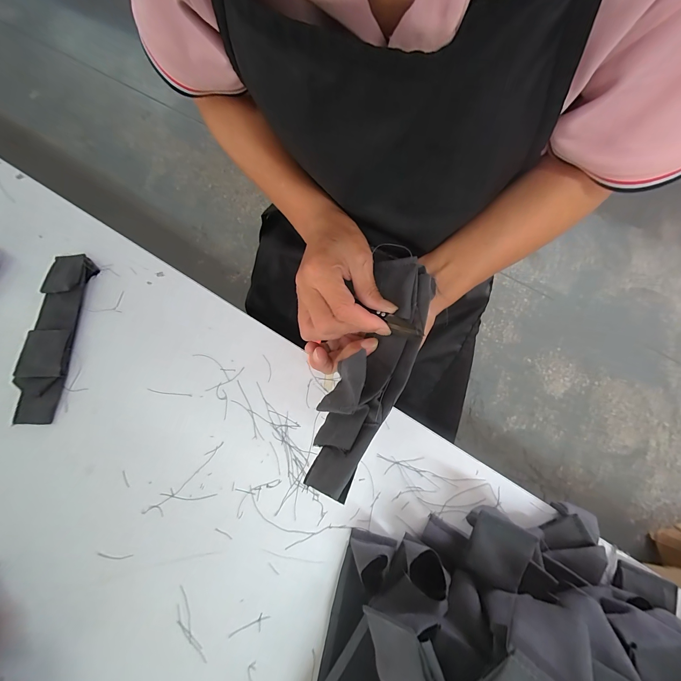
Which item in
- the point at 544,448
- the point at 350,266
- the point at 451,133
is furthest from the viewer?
the point at 544,448

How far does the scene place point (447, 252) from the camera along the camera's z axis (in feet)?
0.90

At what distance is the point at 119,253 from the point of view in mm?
381

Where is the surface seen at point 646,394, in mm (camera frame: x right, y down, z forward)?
(1162, 205, 1148)

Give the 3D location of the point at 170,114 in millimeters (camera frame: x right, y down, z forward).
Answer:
(-797, -1058, 1419)

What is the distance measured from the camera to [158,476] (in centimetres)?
31.3

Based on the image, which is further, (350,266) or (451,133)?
(350,266)

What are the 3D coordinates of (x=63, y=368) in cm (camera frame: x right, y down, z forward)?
(-31.1, 3.2, 34.0)

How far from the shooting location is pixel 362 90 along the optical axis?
16.3 centimetres

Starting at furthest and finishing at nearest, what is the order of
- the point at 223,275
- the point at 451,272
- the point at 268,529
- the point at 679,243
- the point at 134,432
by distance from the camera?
the point at 679,243 → the point at 223,275 → the point at 134,432 → the point at 268,529 → the point at 451,272

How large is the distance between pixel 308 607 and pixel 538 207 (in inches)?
16.35

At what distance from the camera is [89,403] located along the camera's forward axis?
0.34 meters

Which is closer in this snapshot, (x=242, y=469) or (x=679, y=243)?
(x=242, y=469)

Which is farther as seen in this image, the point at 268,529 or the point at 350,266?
the point at 268,529

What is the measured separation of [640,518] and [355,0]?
1.50 meters

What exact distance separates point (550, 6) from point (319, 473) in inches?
10.76

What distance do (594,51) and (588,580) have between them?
0.37m

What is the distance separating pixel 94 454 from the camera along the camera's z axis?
324 millimetres

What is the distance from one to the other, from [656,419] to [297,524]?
4.789 ft

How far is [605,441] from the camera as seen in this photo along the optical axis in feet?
3.52

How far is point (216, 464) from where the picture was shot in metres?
0.32

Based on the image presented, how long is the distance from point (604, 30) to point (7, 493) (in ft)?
1.95

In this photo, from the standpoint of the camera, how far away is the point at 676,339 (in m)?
1.21
